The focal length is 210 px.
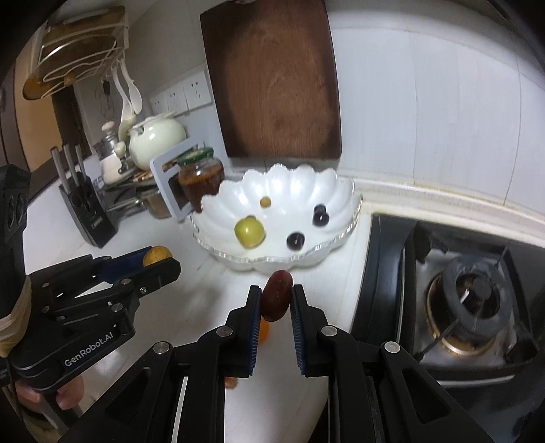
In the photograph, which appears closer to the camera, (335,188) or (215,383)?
(215,383)

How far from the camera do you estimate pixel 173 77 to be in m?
0.40

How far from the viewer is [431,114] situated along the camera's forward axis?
0.25m

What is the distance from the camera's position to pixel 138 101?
1.256 ft

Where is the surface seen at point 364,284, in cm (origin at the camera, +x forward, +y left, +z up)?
(26.2, -12.1, -6.8)

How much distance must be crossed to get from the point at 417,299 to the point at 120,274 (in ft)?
1.06

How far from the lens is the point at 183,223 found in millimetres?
476

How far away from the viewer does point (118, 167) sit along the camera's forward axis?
460 mm

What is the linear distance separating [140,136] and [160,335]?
433 millimetres

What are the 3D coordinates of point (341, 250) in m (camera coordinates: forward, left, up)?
(0.321, -0.104, -0.026)

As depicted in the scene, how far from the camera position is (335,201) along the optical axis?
382 millimetres

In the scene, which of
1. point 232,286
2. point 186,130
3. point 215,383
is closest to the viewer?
point 215,383

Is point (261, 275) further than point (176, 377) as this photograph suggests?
Yes

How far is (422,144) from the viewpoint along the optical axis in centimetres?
30.0

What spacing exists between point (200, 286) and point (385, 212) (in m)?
0.37

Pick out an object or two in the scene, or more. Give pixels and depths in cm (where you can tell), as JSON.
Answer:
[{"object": "knife block", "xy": [85, 208]}, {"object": "bowl", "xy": [344, 191], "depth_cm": 36.2}, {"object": "dark red oblong fruit", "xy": [277, 300], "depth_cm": 11.3}, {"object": "gas stove", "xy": [467, 293]}]

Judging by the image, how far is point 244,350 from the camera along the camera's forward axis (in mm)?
69

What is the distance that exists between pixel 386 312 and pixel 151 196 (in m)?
0.53
